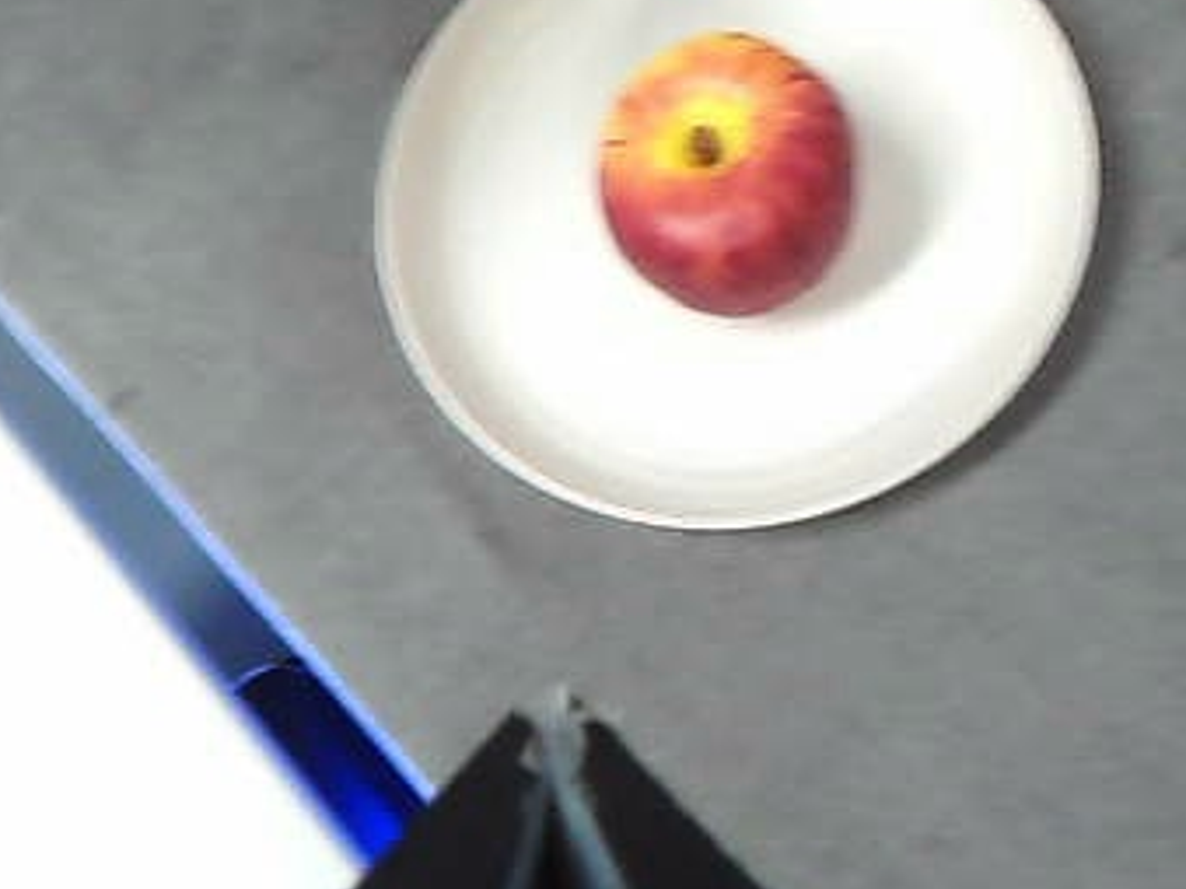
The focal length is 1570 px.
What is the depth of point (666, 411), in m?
0.45
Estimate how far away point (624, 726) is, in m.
0.43
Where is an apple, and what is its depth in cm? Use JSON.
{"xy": [725, 173], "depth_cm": 40.5}
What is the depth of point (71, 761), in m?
0.45
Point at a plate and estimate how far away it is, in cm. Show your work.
Position in the image: (579, 344)
Edge pixels: (376, 201), (1100, 201)
Span in pixels = 1100 - 376 = 724 px
Actual span ≈ 20.5 cm
Depth = focal length * actual span / span in pixels = 1570 * 20.5 / 724 = 44.5 cm
